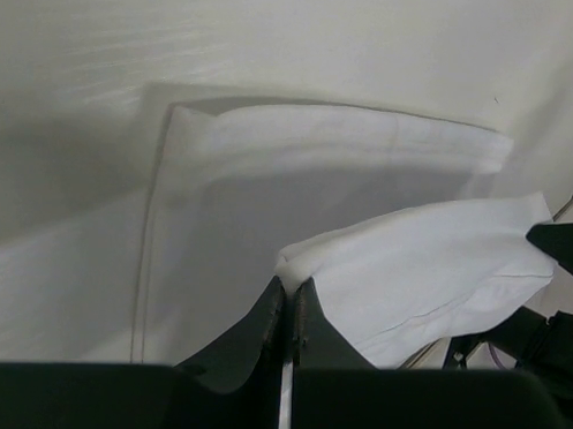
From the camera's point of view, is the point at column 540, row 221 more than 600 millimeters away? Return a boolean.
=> false
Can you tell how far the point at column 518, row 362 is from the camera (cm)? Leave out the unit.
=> 50.9
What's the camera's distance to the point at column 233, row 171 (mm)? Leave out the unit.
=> 183
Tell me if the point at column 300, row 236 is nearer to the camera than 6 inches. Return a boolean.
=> false
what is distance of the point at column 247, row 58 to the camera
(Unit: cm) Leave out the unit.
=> 16.7
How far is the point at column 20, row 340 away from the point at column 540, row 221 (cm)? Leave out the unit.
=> 34.6
